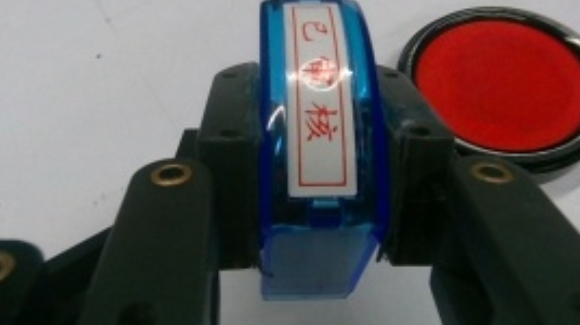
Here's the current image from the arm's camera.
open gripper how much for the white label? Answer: 1.2 cm
